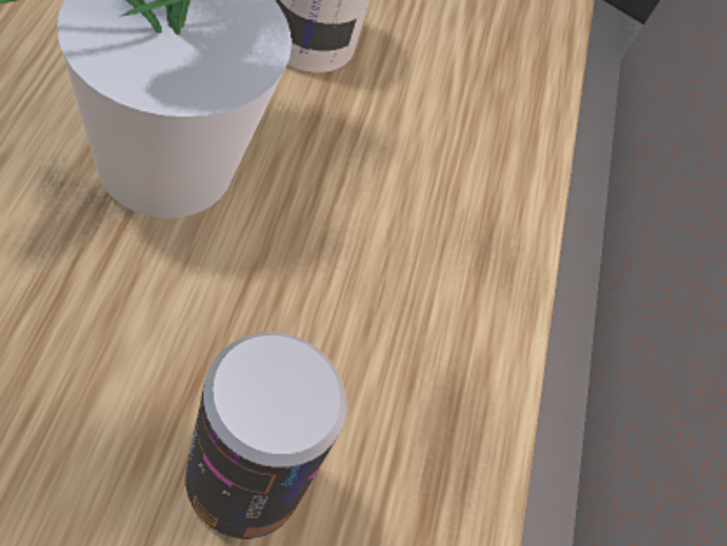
| pixel (275,379) camera distance (cm) | 39.0 |
| pixel (426,425) camera distance (cm) | 53.5 |
| pixel (355,32) depth estimate (cm) | 65.6 |
